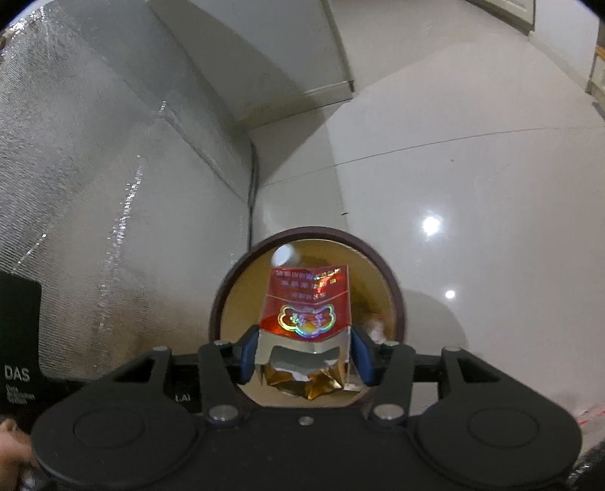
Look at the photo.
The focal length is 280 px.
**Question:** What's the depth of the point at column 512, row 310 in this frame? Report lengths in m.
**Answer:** 0.452 metres.

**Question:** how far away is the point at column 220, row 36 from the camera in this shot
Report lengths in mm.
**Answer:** 594 millimetres.

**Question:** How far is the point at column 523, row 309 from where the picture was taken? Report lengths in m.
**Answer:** 0.443 metres.

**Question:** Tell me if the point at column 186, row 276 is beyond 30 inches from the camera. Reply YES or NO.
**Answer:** NO.

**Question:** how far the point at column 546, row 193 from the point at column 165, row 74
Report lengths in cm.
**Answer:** 94.3 centimetres.

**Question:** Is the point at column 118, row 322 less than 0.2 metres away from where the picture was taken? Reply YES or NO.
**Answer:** NO.

